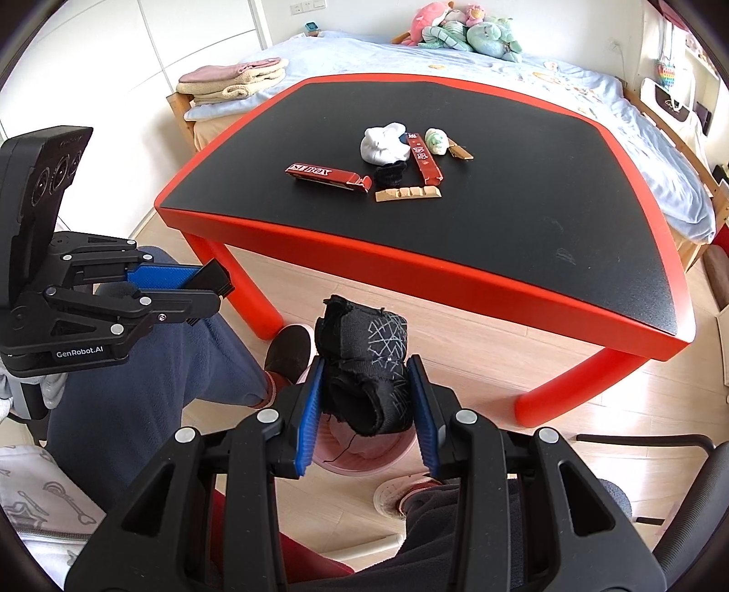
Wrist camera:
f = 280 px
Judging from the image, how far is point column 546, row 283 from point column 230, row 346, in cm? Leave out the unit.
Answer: 34.9
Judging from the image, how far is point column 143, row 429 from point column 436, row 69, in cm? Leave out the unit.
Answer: 109.7
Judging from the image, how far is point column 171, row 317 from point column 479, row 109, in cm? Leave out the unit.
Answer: 47.6
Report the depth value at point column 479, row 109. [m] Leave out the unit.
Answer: 0.347
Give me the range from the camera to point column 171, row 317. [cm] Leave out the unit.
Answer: 12.8
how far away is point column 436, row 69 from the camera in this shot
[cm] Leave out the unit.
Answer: 68.8
